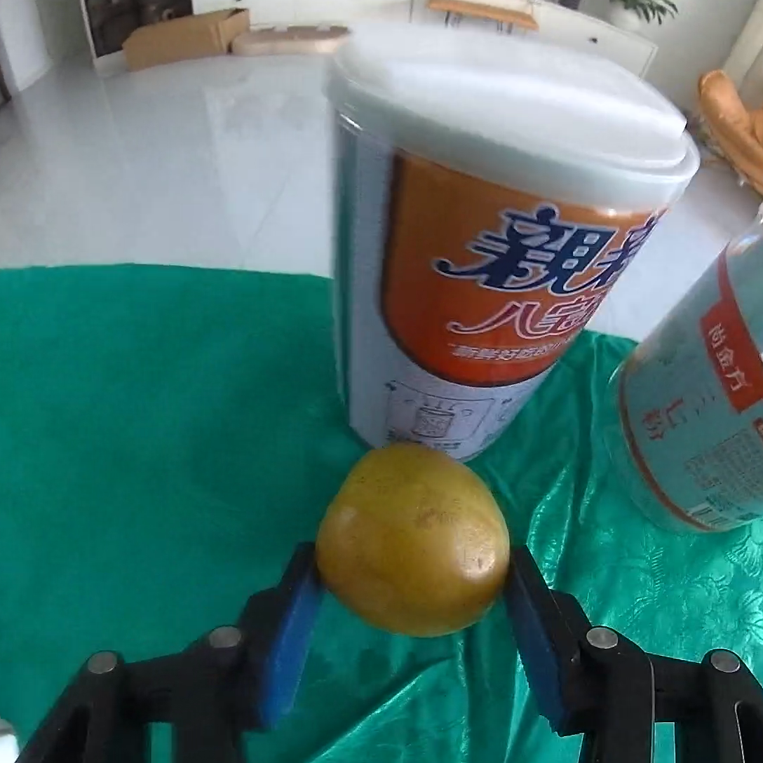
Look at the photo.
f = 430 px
Who's closer to the camera, the green tablecloth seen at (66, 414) or the yellow round fruit?
A: the green tablecloth B: the yellow round fruit
-> B: the yellow round fruit
9 cm of clearance, enough for the yellow round fruit?
A: No B: Yes
-> B: Yes
Between the teal label and the tall orange-labelled can, what's closest to the camera?
A: the tall orange-labelled can B: the teal label
-> A: the tall orange-labelled can
How far apart, point to point, are the yellow round fruit seen at (413, 547) and the teal label seen at (691, 405)?
A: 55 cm B: 30 cm C: 16 cm D: 9 cm
-> D: 9 cm
